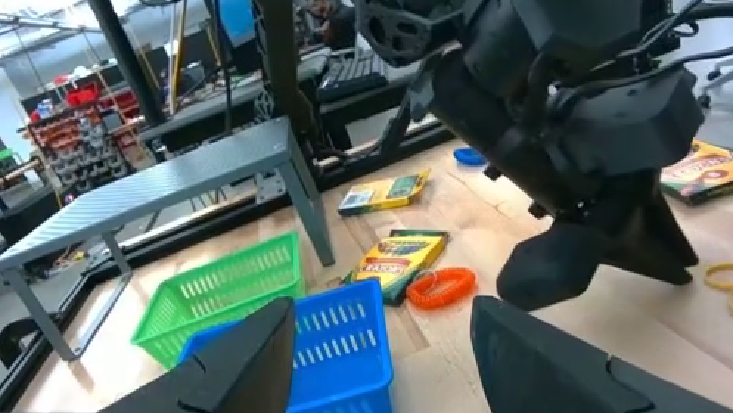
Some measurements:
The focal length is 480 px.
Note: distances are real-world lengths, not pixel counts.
From point (x=255, y=80) to point (x=564, y=369) it is 116.5 centimetres.
As the crow flies, point (x=71, y=121) to point (x=454, y=130) is 459.4 centimetres.
Point (x=71, y=121) lies at roughly 403.1 centimetres from the camera.
Comparing how far point (x=564, y=369) and point (x=680, y=376) are from the camera, the farther is point (x=680, y=376).
